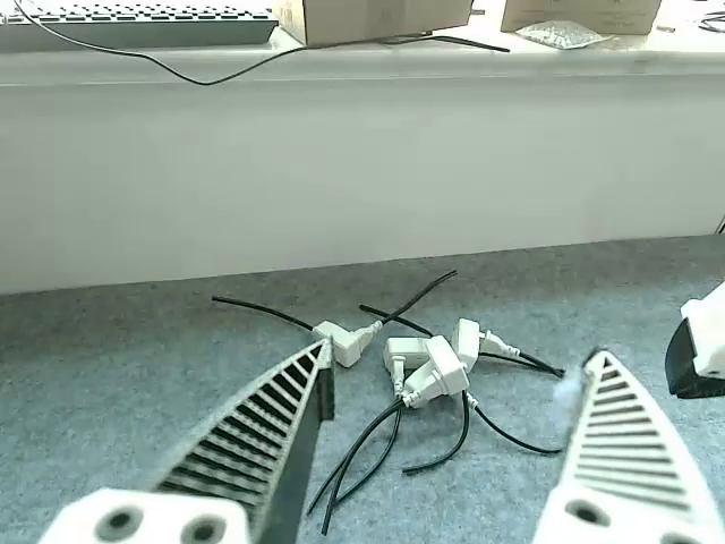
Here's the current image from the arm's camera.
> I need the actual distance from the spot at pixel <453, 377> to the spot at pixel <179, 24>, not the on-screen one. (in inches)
Around 15.3 in
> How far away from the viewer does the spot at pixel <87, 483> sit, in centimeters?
Around 39.7 cm
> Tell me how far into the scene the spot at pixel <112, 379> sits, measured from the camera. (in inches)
Around 18.7 in
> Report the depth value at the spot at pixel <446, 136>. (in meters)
Around 0.582 m
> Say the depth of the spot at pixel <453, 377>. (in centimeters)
Around 45.7 cm
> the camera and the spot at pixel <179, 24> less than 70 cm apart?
Yes
